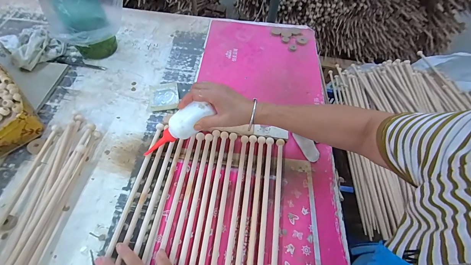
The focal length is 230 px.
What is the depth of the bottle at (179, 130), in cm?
47.2
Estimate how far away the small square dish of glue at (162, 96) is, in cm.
61.0
